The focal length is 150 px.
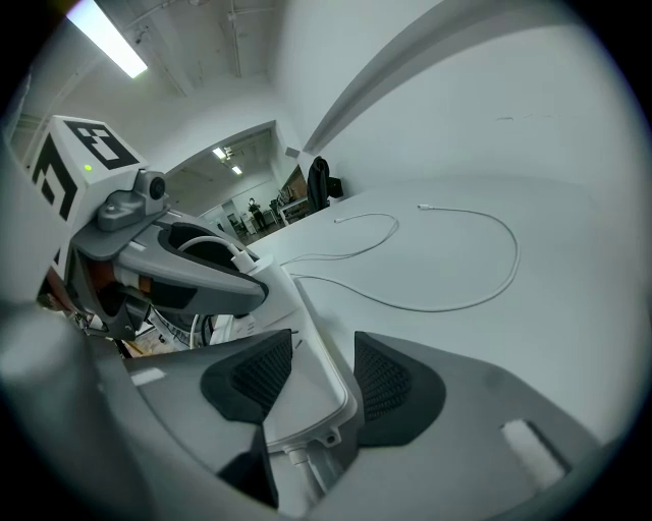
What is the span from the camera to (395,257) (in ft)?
0.709

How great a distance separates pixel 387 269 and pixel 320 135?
218.4 centimetres

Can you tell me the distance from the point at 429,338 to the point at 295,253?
0.332 m

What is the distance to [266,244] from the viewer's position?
1.954ft

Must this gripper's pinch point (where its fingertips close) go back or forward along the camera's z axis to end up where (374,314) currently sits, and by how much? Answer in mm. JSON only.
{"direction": "forward", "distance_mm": 40}

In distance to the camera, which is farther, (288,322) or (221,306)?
(288,322)

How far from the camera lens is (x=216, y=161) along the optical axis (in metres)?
3.877

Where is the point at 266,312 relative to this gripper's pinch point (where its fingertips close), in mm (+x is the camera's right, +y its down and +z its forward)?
(-52, 1, 33)

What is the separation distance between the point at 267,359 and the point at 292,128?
9.465ft

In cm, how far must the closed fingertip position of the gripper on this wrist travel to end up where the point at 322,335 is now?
4.9

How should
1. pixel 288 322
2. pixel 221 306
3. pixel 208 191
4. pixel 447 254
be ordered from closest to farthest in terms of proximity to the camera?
pixel 221 306 → pixel 288 322 → pixel 447 254 → pixel 208 191

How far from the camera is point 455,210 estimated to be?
0.891 ft

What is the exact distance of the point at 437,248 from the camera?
19.4cm

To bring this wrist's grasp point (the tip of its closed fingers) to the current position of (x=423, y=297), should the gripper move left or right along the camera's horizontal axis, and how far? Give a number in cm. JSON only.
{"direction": "right", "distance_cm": 10.6}

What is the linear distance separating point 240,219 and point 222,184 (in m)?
1.370

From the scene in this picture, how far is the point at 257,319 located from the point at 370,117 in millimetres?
1445

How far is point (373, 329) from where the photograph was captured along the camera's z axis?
0.133 meters

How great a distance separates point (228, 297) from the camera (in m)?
0.093

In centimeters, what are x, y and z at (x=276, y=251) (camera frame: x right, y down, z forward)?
(-15.5, -1.8, 45.8)

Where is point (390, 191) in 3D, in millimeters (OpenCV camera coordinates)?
(299, -310, 656)

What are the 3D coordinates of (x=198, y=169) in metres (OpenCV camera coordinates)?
(-4.199, -2.892, 3.702)

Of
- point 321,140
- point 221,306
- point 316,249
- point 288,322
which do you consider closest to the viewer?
point 221,306

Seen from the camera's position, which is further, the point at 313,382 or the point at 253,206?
the point at 253,206

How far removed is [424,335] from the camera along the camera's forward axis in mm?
107

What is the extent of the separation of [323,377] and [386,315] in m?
0.081

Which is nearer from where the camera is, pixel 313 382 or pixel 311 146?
pixel 313 382

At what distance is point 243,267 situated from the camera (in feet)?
0.408
